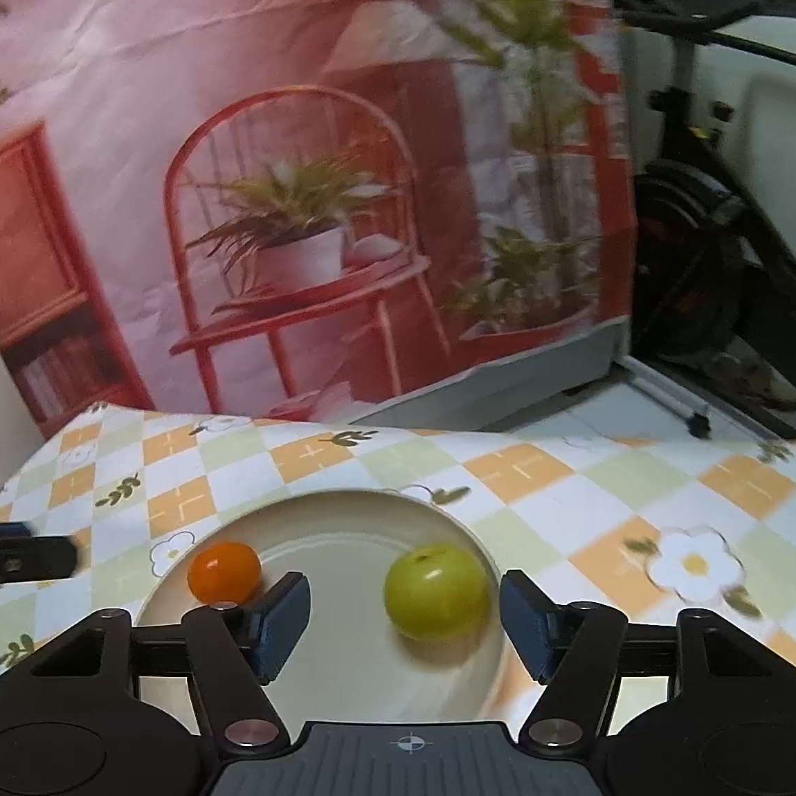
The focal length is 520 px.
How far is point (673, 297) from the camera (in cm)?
105.7
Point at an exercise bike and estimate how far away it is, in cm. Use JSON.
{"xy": [718, 275], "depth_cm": 91.0}
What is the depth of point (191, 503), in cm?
37.3
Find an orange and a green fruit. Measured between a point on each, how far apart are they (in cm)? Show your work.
Orange: pixel (222, 571), depth ≈ 26.5 cm
Green fruit: pixel (437, 590), depth ≈ 21.8 cm
Gap in the image plane ≈ 11.3 cm
Depth gap = 26.5 - 21.8 = 4.7 cm
Straight-line distance = √(gap in the image plane² + depth gap²) = √(11.3² + 4.7²) = 12.2 cm
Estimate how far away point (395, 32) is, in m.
0.618
